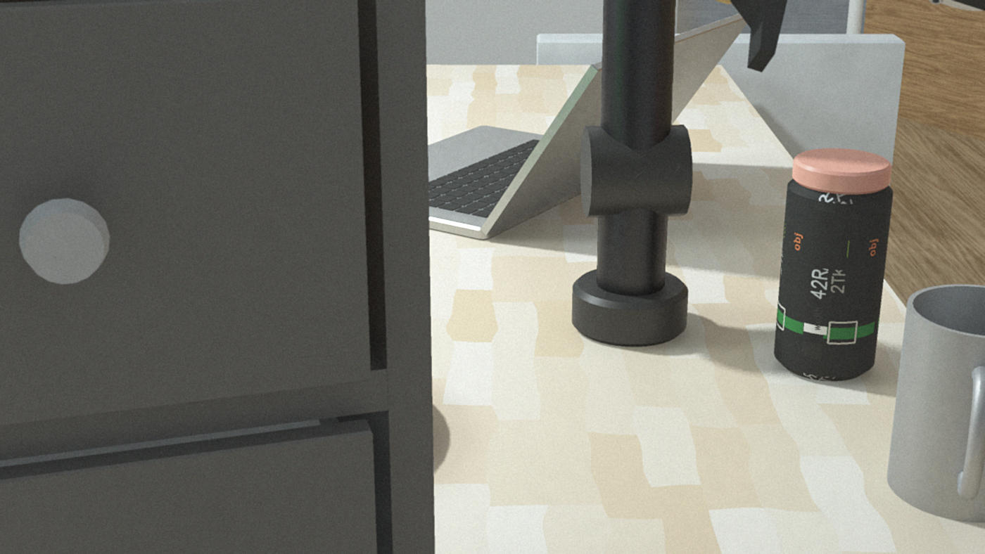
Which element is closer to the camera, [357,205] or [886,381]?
[357,205]

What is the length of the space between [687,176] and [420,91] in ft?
1.641

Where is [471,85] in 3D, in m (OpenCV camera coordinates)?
(-0.029, -0.260, 1.818)

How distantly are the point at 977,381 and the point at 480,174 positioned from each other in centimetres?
73.0

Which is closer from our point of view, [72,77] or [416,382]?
[72,77]

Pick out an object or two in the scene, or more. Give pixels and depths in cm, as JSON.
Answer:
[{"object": "mug", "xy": [941, 404], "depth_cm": 74.3}]

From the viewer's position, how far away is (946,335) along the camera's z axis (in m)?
0.730

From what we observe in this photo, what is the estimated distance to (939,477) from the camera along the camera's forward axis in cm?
75.6

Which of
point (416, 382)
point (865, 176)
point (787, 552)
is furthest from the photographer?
point (865, 176)

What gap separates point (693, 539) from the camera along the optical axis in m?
0.741

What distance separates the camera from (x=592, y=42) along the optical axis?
1979 millimetres

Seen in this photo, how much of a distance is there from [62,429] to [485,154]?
989 mm

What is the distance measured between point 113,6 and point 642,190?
0.573 meters

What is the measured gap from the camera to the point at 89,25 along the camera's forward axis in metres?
0.430

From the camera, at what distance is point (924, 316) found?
0.792 meters

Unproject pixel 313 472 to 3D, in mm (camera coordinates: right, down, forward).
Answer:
(-68, 74, 507)

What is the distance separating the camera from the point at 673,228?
124.8 cm

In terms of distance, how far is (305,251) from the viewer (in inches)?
18.76
